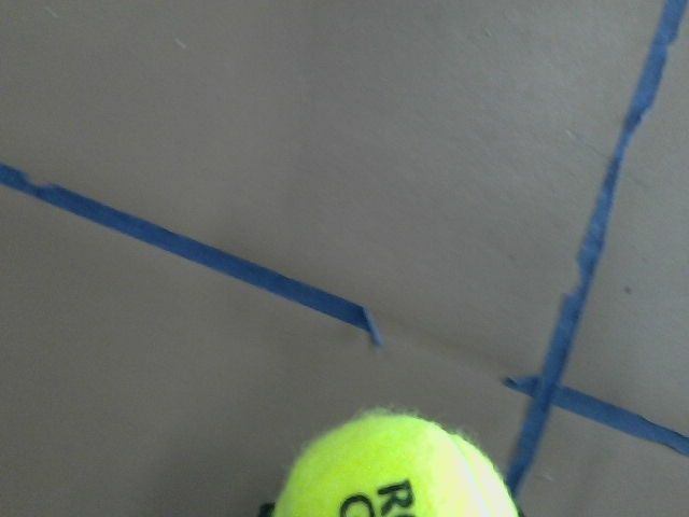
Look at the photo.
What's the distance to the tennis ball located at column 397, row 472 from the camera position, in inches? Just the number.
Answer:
4.4
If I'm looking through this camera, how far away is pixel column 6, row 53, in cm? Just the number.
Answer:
25.7
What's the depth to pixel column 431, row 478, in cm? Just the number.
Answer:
10.9
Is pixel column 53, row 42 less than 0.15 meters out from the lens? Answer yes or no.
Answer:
No
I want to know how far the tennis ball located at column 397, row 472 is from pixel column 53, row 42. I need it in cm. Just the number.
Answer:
27.1
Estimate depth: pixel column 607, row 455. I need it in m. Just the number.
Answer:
0.229
